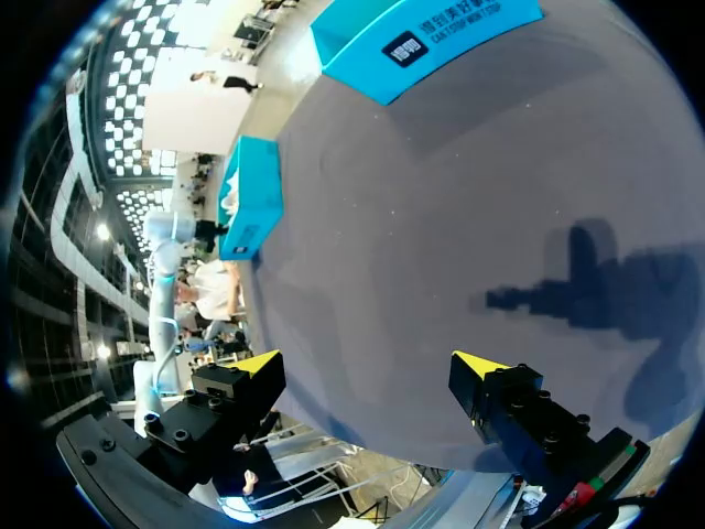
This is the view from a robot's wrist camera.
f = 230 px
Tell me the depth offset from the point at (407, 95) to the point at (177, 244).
It's 26.3 cm deeper.
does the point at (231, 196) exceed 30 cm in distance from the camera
Yes.
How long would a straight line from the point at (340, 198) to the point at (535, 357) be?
I get 41.7 cm.
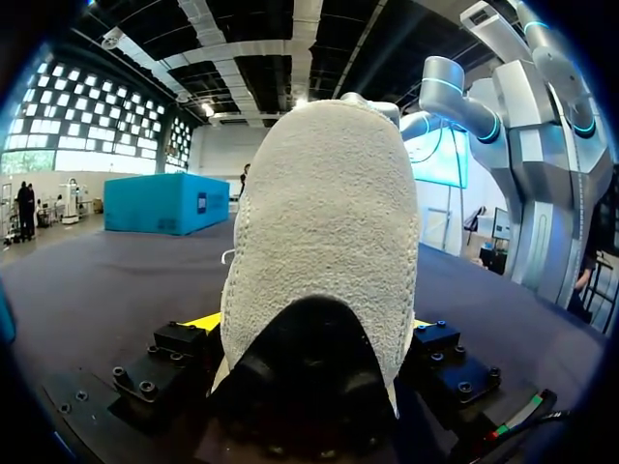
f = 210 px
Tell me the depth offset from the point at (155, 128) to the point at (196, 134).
It's 159.5 cm deeper.
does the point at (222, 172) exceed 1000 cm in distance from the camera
No.
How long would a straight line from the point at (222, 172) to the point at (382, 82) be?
I get 576.8 cm.
